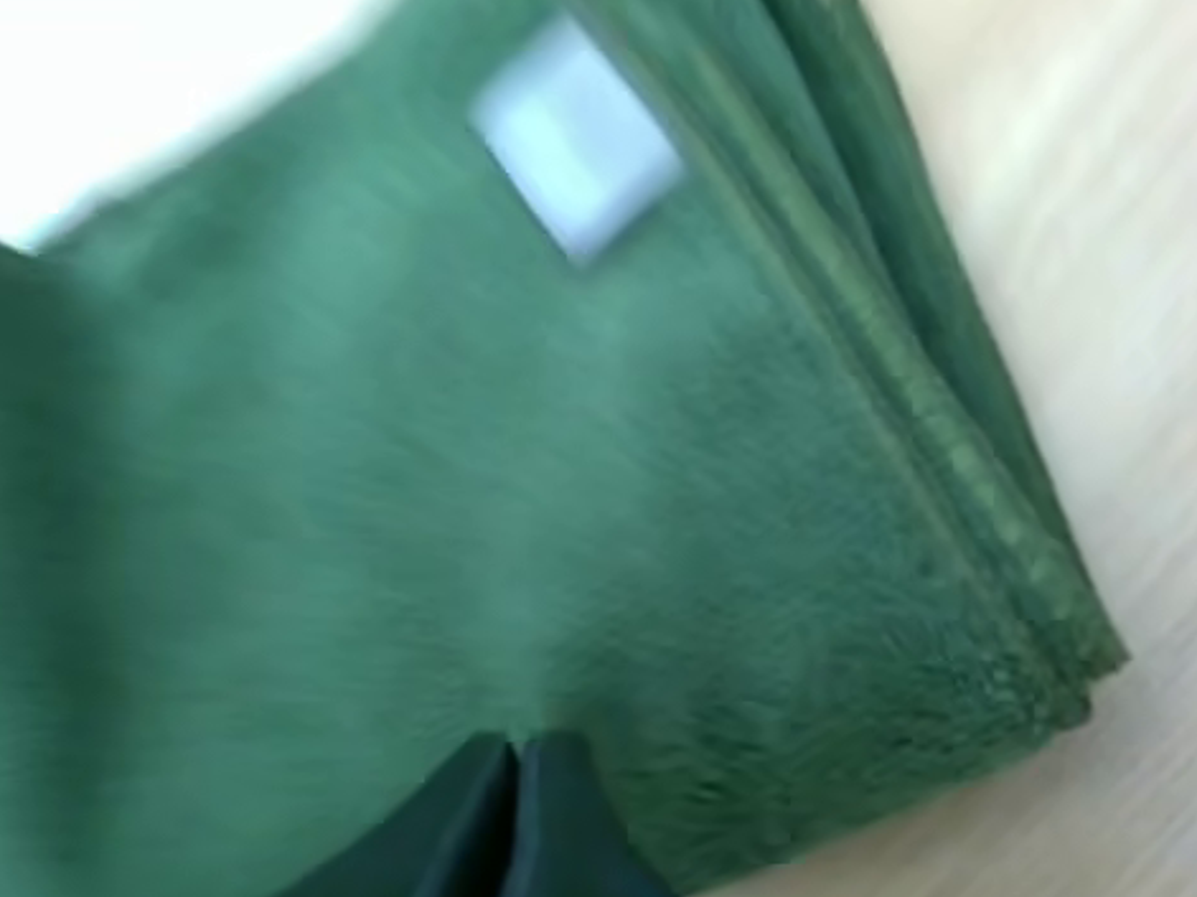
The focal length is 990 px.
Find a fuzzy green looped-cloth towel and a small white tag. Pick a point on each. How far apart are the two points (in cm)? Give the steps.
Fuzzy green looped-cloth towel: at (263, 486), depth ≈ 17.7 cm
Small white tag: at (573, 135), depth ≈ 16.2 cm
Gap across the image ≈ 8.1 cm
Depth gap = 17.7 - 16.2 = 1.5 cm
Distance = √(gap across the image² + depth gap²) = √(8.1² + 1.5²) = 8.2 cm
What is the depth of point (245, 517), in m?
0.177
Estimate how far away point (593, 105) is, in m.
0.161
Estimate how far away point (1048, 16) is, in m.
0.172
